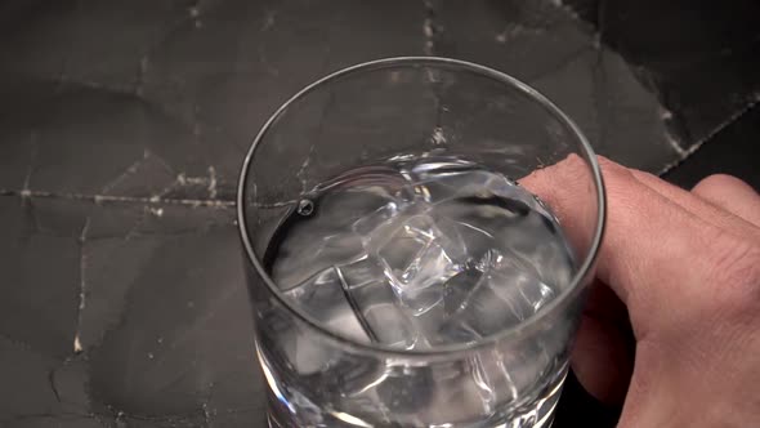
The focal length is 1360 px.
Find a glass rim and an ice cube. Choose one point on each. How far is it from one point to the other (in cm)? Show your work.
Glass rim: pixel (446, 348), depth ≈ 27.7 cm
Ice cube: pixel (497, 302), depth ≈ 33.2 cm
Offset across the image ≈ 1.6 cm
Depth offset = 33.2 - 27.7 = 5.5 cm
Total distance = sqrt(offset across the image^2 + depth offset^2) = sqrt(1.6^2 + 5.5^2) = 5.7 cm
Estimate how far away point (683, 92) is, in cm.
45.5
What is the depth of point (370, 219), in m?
0.353
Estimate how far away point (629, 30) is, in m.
0.472
